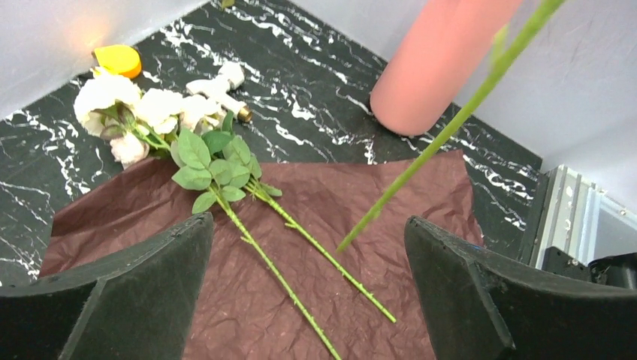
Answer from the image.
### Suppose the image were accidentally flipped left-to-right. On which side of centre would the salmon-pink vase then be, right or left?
Left

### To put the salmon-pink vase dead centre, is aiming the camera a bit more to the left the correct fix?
No

